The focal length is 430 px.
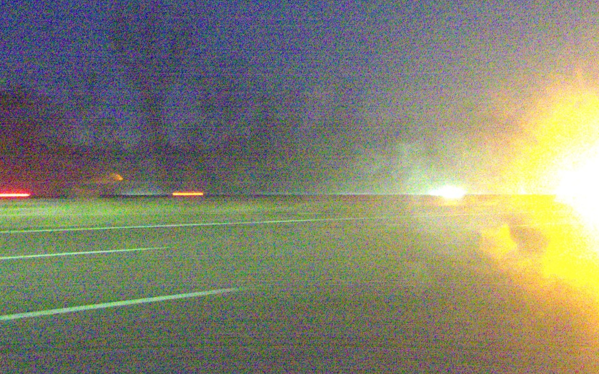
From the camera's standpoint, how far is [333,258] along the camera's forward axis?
26.0 feet

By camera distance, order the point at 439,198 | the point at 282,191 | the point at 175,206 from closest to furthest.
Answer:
the point at 175,206 < the point at 282,191 < the point at 439,198

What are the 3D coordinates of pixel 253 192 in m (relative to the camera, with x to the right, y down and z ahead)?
(-2.01, 0.24, 18.71)

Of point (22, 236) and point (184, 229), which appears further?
point (184, 229)

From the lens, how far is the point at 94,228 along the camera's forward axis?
1114cm

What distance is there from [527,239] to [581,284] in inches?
191

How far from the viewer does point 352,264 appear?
7511 millimetres

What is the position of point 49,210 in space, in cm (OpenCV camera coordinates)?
(-711, 65, 1207)

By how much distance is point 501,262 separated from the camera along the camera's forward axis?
7.96 metres

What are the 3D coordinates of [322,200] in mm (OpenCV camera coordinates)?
(886, 515, 17249)

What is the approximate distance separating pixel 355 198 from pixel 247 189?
15.1 ft

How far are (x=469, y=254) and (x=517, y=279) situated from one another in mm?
1876

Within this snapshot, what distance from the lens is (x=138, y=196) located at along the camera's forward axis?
13.4m

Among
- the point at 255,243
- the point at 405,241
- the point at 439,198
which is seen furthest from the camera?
the point at 439,198

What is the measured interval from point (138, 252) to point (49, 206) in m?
5.66

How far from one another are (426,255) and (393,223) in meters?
5.30

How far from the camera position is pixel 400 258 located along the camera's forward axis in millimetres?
8002

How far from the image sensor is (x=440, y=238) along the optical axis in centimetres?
1071

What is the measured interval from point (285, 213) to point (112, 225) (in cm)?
621

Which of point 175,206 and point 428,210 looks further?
point 428,210

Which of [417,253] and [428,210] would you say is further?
[428,210]

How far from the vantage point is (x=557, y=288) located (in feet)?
20.5

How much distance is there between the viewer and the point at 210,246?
8809 mm
